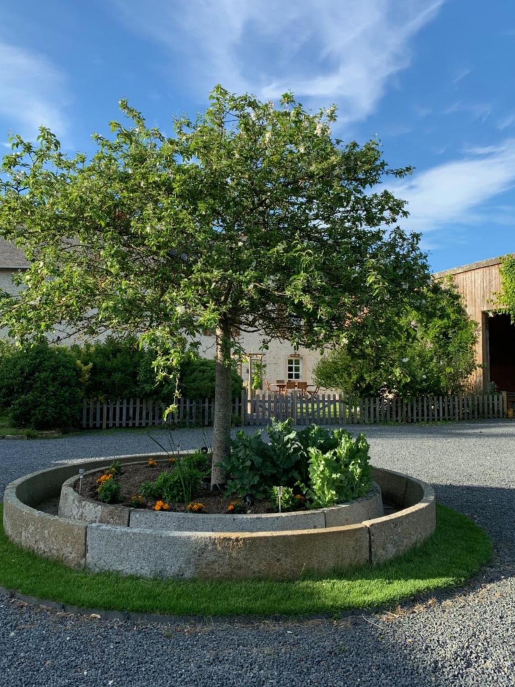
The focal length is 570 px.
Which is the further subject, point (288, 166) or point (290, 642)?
point (288, 166)

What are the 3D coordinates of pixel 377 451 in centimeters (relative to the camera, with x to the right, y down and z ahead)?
(245, 219, 1187)

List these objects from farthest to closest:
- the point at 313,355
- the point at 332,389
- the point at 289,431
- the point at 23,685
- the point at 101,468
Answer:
the point at 313,355 > the point at 332,389 > the point at 101,468 > the point at 289,431 > the point at 23,685

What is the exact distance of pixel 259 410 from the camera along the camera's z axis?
17.1 metres

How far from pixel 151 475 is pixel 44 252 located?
2875 mm

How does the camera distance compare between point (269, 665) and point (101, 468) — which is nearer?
point (269, 665)

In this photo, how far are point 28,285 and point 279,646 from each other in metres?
3.85

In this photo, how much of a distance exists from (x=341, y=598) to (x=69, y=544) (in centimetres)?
219

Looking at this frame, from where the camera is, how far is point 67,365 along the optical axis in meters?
14.1

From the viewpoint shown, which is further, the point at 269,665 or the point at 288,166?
the point at 288,166

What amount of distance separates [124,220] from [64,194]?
576 mm

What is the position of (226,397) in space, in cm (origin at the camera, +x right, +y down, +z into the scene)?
(-33, 58, 620)

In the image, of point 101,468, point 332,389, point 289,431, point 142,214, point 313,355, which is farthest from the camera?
point 313,355

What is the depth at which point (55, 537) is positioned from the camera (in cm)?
477

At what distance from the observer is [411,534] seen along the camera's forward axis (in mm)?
5140

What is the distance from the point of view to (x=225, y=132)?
18.4 feet

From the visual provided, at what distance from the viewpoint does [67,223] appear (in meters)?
5.17

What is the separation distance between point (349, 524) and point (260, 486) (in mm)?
971

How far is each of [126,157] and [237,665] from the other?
169 inches

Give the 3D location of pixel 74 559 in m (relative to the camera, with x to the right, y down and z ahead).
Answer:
(-1.48, 1.73, 4.63)

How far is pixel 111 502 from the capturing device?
5598 millimetres

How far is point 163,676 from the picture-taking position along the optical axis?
323 centimetres

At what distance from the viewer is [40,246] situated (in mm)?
5682
